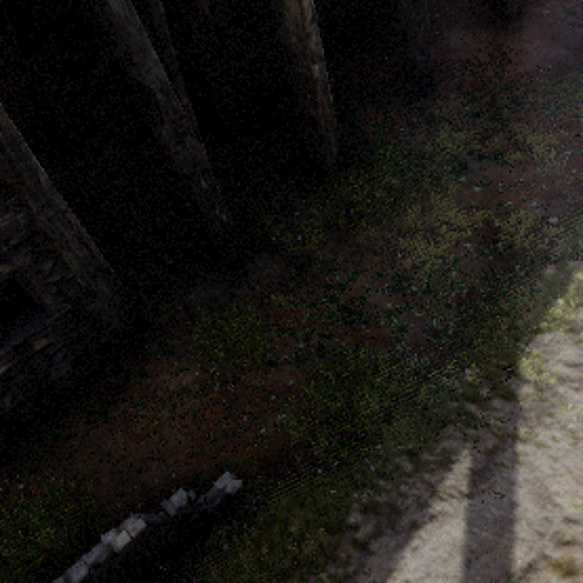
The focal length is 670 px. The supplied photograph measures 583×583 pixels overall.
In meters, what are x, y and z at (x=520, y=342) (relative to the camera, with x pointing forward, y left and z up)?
(8.86, -2.64, -0.68)

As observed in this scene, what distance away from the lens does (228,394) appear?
8970mm

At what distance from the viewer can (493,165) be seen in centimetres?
1148

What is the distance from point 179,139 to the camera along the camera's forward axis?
29.3ft

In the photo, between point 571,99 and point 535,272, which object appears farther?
point 571,99

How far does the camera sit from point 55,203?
8005 millimetres

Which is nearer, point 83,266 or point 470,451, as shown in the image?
point 470,451

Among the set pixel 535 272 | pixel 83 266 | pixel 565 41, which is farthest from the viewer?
pixel 565 41

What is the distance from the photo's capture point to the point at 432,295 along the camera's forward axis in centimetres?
959

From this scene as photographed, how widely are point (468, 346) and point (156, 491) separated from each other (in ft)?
13.9

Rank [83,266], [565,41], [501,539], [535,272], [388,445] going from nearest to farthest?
[501,539]
[388,445]
[83,266]
[535,272]
[565,41]

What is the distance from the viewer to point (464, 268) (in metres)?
10.0

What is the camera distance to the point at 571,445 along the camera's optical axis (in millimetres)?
7722

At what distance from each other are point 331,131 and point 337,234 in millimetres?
1720

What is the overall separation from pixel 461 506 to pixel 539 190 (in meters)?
5.35

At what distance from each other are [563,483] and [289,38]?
6906 millimetres

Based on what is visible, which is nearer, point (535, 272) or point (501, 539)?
point (501, 539)

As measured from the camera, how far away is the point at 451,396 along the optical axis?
8.34m

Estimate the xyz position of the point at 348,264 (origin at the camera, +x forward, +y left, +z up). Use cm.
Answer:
(1043, -74, 34)

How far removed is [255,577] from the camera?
698 centimetres

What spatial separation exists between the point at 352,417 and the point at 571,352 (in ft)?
8.57

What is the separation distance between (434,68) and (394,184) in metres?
3.51

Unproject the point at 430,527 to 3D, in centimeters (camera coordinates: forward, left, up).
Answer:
(714, -137, -245)
